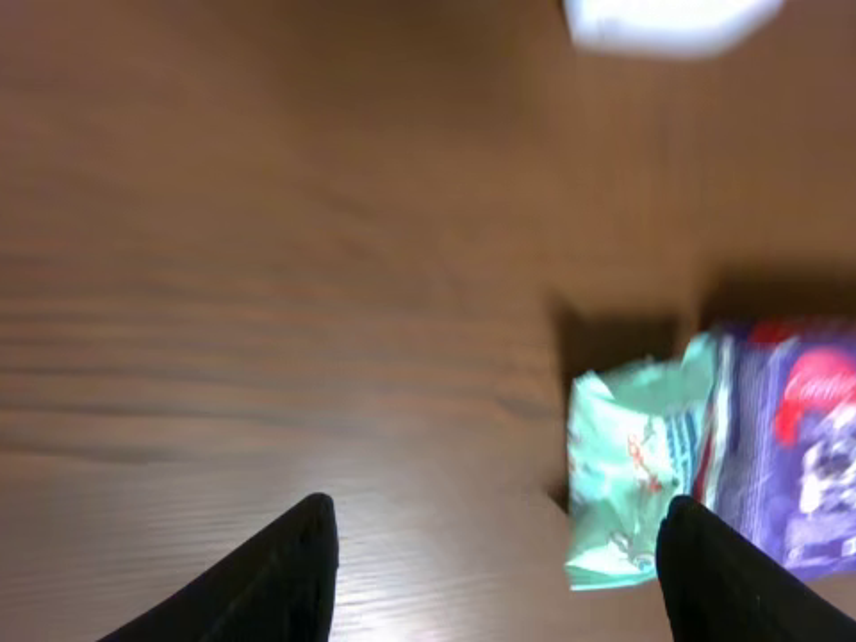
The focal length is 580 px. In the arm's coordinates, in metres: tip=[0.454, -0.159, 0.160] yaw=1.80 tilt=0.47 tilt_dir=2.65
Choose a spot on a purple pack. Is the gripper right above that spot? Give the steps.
Purple pack: pixel (824, 487)
Going straight down, the gripper lands at: (369, 358)
Gap right in the image: about 0.197 m
Gap up in the image: about -0.058 m
Image right, in the arm's axes = (cos(yaw), sin(yaw)) = (cos(1.80), sin(1.80)) = (-0.227, 0.974)
Image up, in the arm's axes = (-sin(yaw), cos(yaw)) = (-0.974, -0.227)
Move = gap right * image right + gap up * image up = 0.197 * (-0.227, 0.974) + (-0.058) * (-0.974, -0.227) = (0.012, 0.205) m
Goal = tip + move = (0.454, -0.159) + (0.012, 0.205) = (0.466, 0.046) m
Distance to move = sqrt(0.012^2 + 0.205^2) = 0.205 m
Lined up (within 0.02 m)? 0.205 >= 0.02, so no
